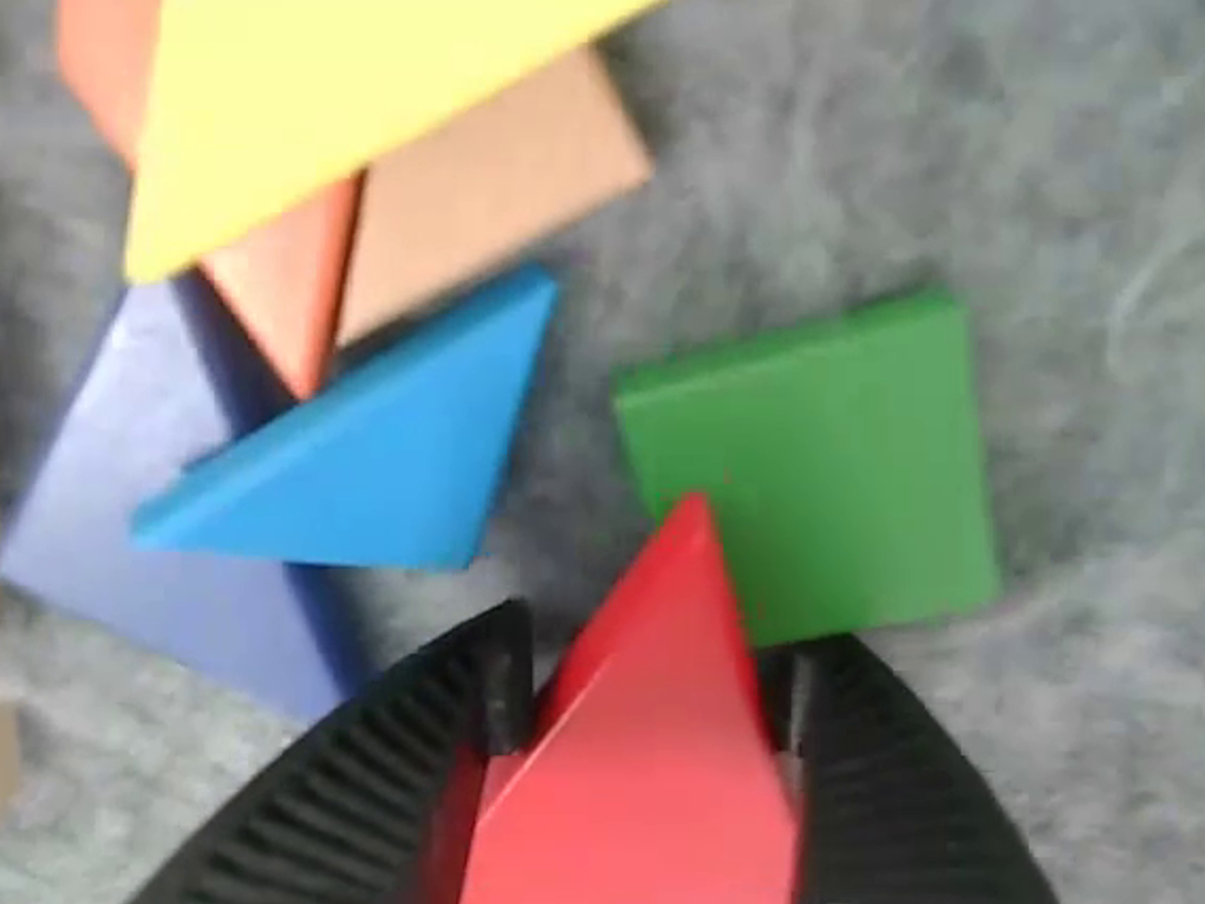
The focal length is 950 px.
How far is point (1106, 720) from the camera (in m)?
0.123
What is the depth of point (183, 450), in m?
0.100
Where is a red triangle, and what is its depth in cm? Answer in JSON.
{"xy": [641, 805], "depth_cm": 11.6}
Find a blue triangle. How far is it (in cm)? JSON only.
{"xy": [365, 453], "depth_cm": 9.6}
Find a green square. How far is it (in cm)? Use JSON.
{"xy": [822, 474], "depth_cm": 10.0}
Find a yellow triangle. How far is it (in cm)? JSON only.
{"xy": [336, 83], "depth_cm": 7.1}
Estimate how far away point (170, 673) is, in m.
0.125
